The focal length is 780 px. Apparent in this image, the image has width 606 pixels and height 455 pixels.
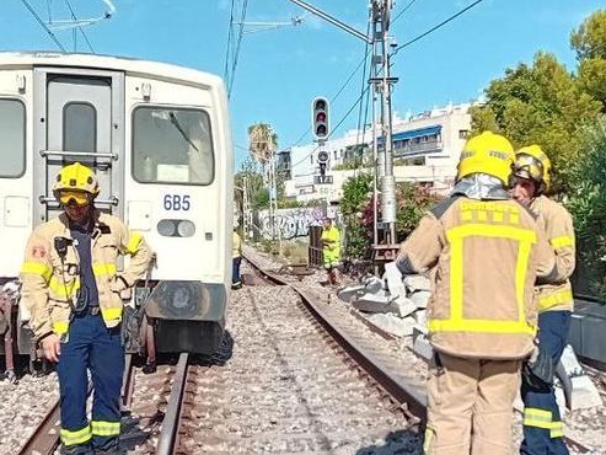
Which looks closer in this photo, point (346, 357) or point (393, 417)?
point (393, 417)

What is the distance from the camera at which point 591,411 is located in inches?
275

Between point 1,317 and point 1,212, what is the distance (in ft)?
3.42

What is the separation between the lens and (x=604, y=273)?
33.1ft

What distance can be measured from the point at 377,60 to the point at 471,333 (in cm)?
1512

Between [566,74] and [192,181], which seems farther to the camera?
[566,74]

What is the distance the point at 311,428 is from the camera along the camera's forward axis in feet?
20.3

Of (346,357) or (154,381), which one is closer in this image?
(154,381)

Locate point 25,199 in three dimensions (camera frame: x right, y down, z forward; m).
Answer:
(-2.74, -0.27, 7.47)

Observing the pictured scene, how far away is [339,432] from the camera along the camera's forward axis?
604 centimetres

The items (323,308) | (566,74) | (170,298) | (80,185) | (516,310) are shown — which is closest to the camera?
(516,310)

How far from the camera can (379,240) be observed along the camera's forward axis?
20964 millimetres

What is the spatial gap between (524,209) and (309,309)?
36.3 feet

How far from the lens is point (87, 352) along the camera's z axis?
15.8 feet

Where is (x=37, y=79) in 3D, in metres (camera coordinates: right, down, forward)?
(-2.63, -1.47, 7.49)

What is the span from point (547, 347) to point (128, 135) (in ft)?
15.5

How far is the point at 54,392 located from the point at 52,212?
1.78 m

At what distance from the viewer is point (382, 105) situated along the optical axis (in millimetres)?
17832

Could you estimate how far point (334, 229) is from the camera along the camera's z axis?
2028 centimetres

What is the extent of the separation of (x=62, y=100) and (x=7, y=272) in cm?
179

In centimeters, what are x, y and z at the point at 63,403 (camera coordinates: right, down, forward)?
(-149, 110, 474)

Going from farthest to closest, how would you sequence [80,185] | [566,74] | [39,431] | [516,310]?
1. [566,74]
2. [39,431]
3. [80,185]
4. [516,310]

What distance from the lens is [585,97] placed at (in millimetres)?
31455
